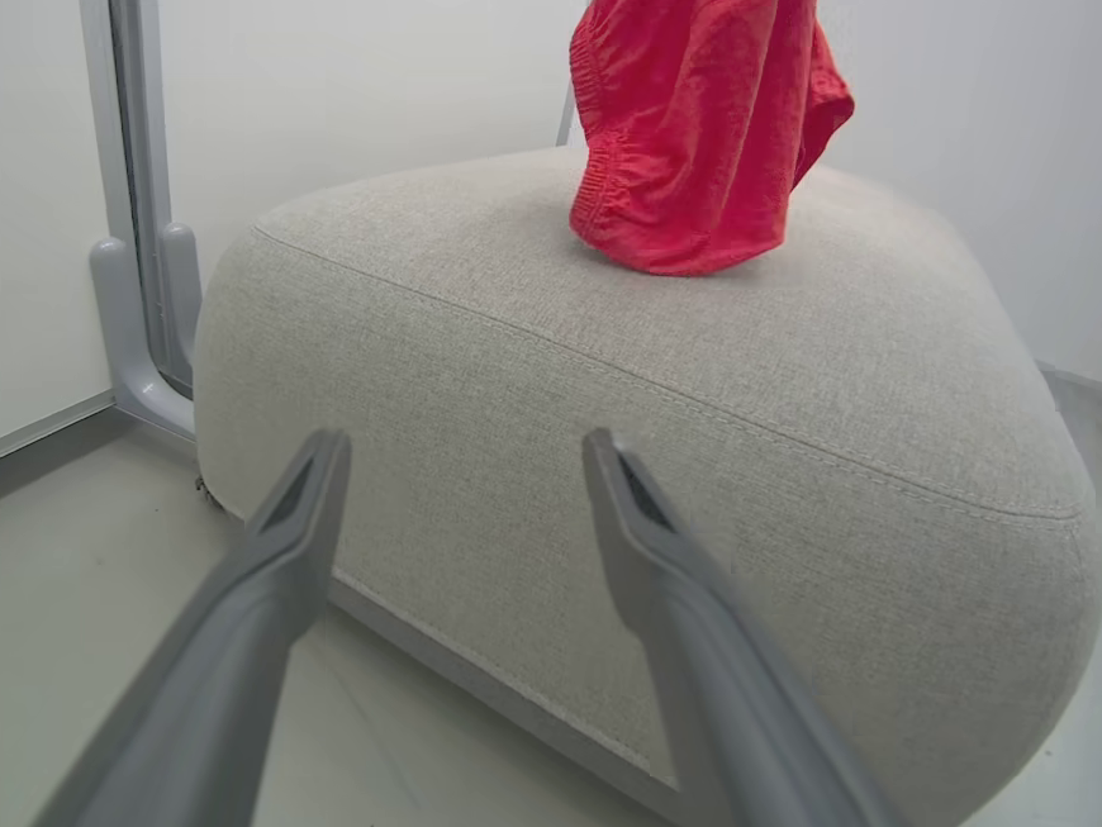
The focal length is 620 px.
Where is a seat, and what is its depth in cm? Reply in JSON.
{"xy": [754, 385], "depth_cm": 29.4}
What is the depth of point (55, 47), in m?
0.485
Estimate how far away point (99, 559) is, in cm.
56.8
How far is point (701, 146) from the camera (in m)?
0.343
